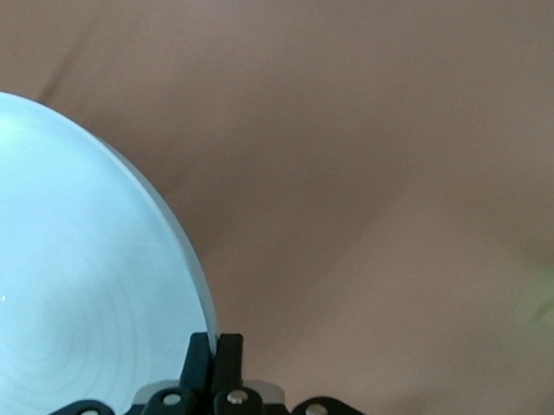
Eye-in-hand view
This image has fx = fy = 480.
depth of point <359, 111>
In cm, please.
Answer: 54.3 cm.
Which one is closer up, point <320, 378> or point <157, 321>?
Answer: Point <157, 321>.
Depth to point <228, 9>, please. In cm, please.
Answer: 48.3 cm.
